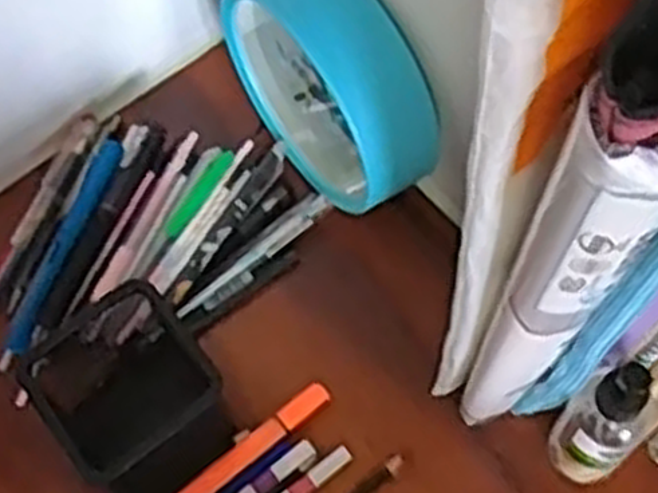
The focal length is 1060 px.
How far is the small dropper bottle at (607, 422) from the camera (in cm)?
51.5
